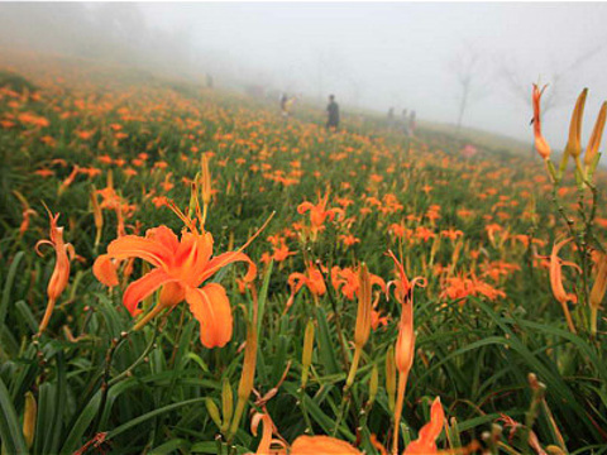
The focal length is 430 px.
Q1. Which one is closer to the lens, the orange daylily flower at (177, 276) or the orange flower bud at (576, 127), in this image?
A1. The orange daylily flower

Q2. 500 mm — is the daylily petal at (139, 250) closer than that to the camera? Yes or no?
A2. Yes

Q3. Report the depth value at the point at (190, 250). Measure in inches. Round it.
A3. 13 in

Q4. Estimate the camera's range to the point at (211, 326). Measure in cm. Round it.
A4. 29 cm

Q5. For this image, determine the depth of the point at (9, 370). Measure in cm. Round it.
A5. 57 cm

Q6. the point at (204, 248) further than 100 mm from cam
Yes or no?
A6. Yes

